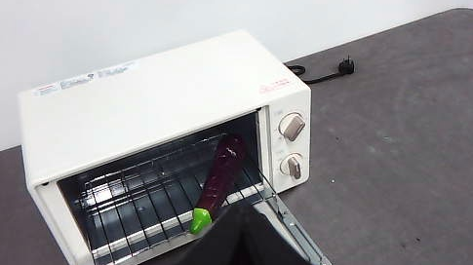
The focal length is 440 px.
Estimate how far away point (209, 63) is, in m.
0.64
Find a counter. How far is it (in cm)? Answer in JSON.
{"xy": [430, 148], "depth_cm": 76.5}
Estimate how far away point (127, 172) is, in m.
0.71
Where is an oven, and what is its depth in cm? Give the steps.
Position in the image: (167, 139)
Opposite edges: (27, 187), (309, 149)
Apparent span = √((309 − 27)² + (187 − 149)²) = 285 px
True span ≈ 36.9 cm
Distance = focal length × true span / apparent span = 440 × 36.9 / 285 = 57.0 cm
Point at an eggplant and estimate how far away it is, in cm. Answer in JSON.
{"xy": [219, 182], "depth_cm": 59.6}
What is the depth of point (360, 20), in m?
1.06
